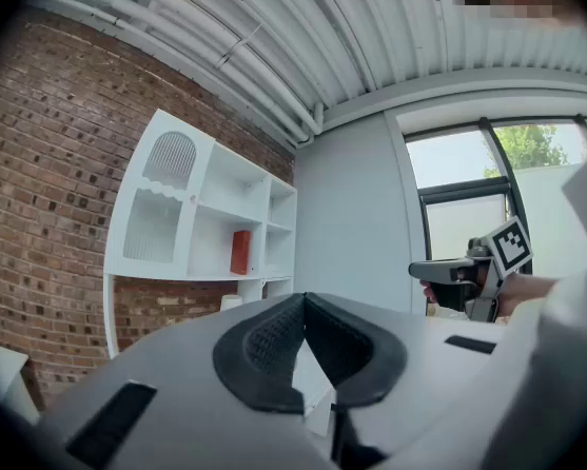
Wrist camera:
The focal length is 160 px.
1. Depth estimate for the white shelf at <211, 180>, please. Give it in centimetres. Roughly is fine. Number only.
89
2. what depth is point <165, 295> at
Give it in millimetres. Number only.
718
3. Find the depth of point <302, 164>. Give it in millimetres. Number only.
1630
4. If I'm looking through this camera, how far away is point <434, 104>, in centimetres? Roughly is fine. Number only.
81
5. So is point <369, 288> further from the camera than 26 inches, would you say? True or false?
true
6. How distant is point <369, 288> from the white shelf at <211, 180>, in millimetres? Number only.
1283
